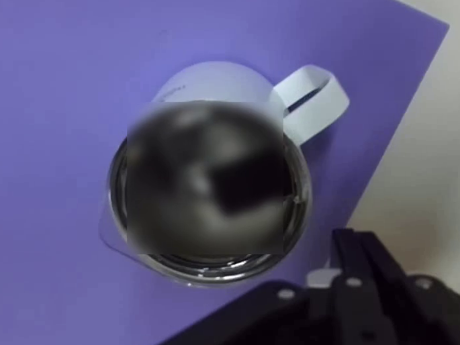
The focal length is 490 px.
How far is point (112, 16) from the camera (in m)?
0.268
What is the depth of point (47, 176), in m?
0.305
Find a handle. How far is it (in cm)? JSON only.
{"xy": [310, 104], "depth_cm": 20.8}
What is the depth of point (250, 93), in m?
0.229
